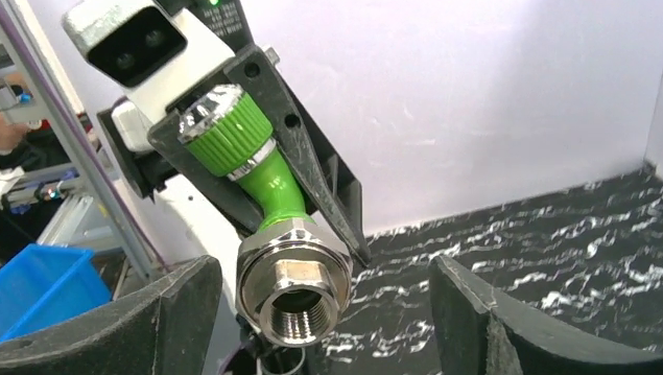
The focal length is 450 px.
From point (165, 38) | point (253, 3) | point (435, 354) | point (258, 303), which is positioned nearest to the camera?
point (258, 303)

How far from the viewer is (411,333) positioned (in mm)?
656

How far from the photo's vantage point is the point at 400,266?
78.3 centimetres

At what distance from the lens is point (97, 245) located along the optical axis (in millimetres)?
974

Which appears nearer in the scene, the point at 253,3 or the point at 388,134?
the point at 253,3

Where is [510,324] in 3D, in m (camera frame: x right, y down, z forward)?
(0.034, 0.026, 0.083)

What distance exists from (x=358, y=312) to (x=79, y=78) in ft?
1.859

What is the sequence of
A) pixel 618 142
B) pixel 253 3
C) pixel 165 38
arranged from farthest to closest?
pixel 618 142 → pixel 253 3 → pixel 165 38

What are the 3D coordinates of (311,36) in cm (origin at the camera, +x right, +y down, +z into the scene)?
(-3.1, -23.9, 73.3)

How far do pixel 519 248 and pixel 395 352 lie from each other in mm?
298

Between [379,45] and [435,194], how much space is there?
1.051 feet

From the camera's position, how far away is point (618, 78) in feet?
2.710

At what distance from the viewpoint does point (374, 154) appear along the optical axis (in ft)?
2.784

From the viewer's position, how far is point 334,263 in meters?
0.150

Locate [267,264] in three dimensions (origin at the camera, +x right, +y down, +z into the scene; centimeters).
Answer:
(-2.1, 2.5, 14.8)

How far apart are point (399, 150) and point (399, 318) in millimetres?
317

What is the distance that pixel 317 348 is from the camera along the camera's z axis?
26.34 inches

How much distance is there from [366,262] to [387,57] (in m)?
0.605

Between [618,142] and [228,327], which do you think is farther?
[618,142]

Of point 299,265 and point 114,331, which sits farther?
point 299,265

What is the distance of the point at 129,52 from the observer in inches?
8.82

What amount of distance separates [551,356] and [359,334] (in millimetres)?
641

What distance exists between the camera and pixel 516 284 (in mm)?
695
